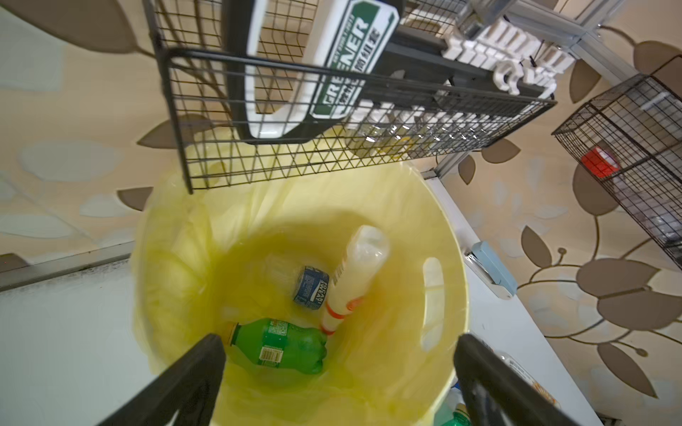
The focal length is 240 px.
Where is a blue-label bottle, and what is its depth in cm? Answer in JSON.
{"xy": [312, 288], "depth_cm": 37.3}
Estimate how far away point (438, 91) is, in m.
0.185
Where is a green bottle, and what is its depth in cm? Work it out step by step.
Position in the image: (284, 344)
Opposite edges: (231, 335), (326, 353)
Size in the image = sqrt((326 - 231)**2 + (353 - 335)**2) = 97 px
Physical size ~ 13.4 cm
Depth = focal length * physical size / size in the image = 240 * 13.4 / 97 = 33.2 cm
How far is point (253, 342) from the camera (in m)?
0.324
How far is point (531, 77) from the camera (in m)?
0.193
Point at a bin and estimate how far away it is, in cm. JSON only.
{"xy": [442, 228], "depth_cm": 24.9}
